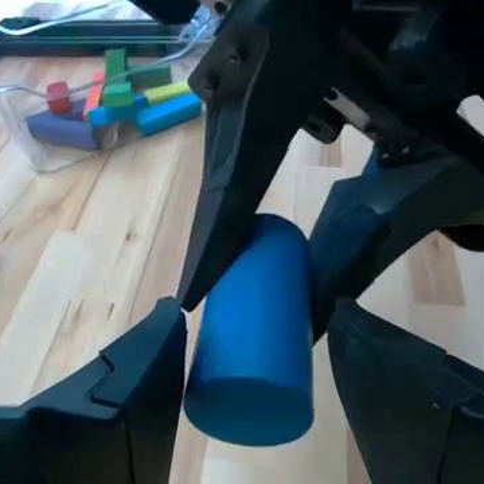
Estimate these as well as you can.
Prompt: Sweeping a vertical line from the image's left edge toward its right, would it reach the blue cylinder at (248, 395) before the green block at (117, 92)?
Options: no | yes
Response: no

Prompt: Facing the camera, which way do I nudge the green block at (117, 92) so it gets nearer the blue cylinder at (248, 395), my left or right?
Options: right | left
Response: left

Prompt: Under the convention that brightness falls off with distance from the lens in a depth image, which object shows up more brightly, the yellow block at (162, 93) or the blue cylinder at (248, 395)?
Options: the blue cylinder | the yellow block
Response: the blue cylinder

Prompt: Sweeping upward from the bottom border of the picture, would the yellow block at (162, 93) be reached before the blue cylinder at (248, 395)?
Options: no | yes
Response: no

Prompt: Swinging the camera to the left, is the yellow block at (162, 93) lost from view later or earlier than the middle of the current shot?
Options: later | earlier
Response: later

